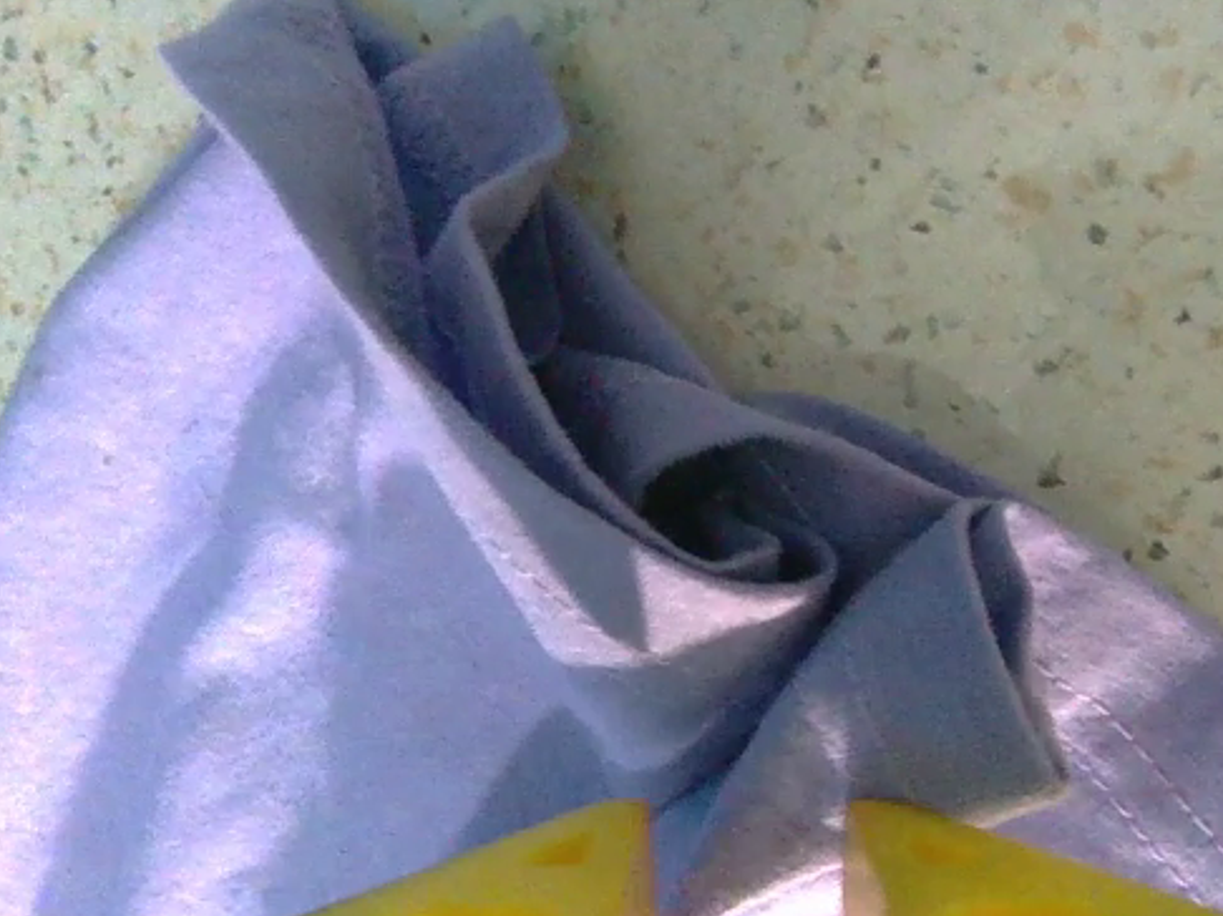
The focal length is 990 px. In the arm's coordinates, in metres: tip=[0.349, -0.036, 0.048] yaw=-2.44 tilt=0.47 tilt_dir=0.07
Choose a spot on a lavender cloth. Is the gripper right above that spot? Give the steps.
Lavender cloth: at (373, 552)
Going straight down, the gripper lands at: (762, 831)
Offset right in the image ≈ -0.070 m
Offset up in the image ≈ 0.016 m
Image right, in the arm's axes = (cos(yaw), sin(yaw)) = (cos(-2.44), sin(-2.44)) = (-0.764, -0.645)
Image up, in the arm's axes = (-sin(yaw), cos(yaw)) = (0.645, -0.764)
Move = offset right * image right + offset up * image up = -0.070 * (-0.764, -0.645) + 0.016 * (0.645, -0.764) = (0.064, 0.033) m
Goal = tip + move = (0.349, -0.036) + (0.064, 0.033) = (0.413, -0.003) m
Length of the move = sqrt(0.064^2 + 0.033^2) = 0.072 m
Lined up (within 0.02 m)? 0.072 >= 0.02, so no
